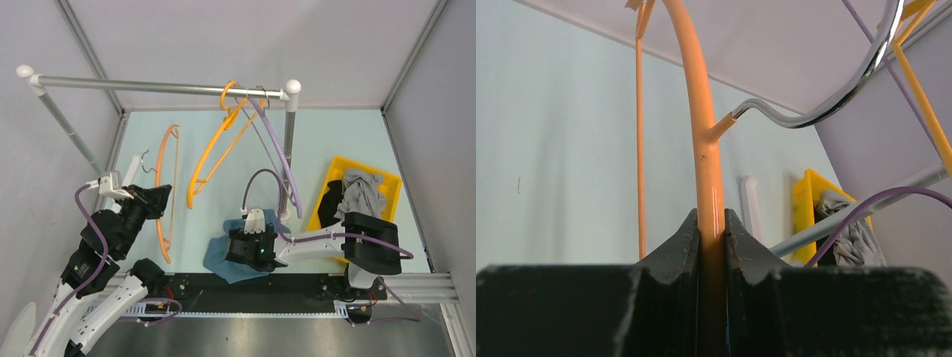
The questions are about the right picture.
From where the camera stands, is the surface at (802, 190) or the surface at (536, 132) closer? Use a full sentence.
Of the surface at (802, 190) and the surface at (536, 132), nearest the camera position is the surface at (536, 132).
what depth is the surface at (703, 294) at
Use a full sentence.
The depth of the surface at (703, 294) is 10.9 cm.
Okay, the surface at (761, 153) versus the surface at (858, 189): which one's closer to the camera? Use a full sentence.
Looking at the surface at (761, 153) and the surface at (858, 189), the camera sits closer to the surface at (761, 153).
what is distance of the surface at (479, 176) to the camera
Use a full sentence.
The surface at (479, 176) sits 37.4 cm from the camera.
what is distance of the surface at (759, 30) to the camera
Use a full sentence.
In camera coordinates, the surface at (759, 30) has a depth of 74.6 cm.
